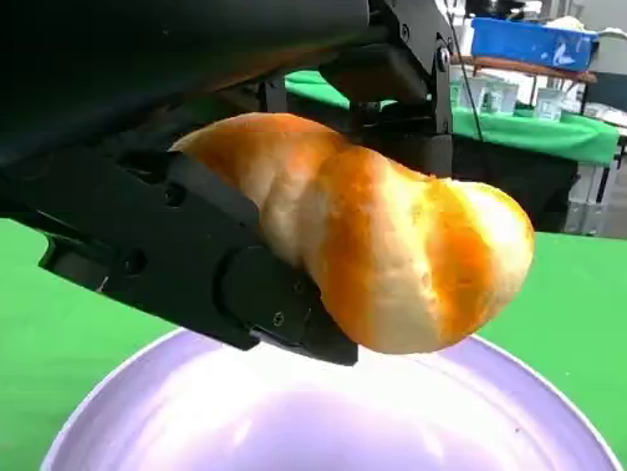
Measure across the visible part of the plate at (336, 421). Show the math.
True size ≈ 18.8 cm
Opposite edges: (83, 400), (567, 400)
Size in pixels = 567 - 83 = 484 px
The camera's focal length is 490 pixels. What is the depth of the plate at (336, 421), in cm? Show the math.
Distance = focal length * true size / size in pixels = 490 * 18.8 / 484 = 19.0 cm
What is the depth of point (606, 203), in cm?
88.7
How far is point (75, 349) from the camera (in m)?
0.239
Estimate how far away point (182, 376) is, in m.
0.216
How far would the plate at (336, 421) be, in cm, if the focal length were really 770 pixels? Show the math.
Distance = focal length * true size / size in pixels = 770 * 18.8 / 484 = 29.9 cm
